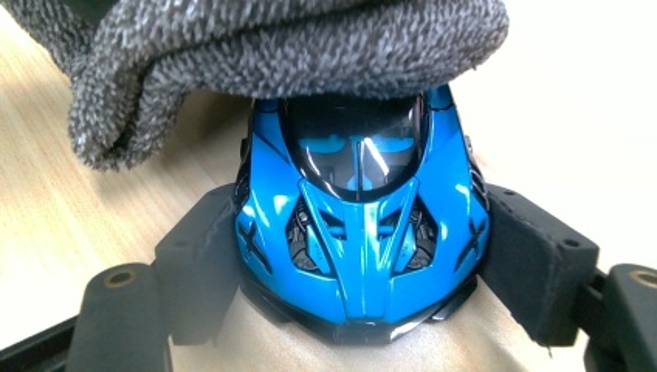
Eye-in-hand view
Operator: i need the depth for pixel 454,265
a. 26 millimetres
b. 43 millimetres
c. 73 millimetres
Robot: c. 73 millimetres
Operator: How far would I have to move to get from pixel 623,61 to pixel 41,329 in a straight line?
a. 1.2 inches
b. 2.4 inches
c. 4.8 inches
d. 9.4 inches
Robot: d. 9.4 inches
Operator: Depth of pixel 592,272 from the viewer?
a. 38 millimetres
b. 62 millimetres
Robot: b. 62 millimetres
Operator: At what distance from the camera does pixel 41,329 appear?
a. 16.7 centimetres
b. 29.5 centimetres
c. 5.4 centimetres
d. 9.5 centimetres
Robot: d. 9.5 centimetres
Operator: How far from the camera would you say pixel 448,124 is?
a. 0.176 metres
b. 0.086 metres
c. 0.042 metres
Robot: b. 0.086 metres
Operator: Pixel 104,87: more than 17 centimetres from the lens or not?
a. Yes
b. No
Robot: b. No
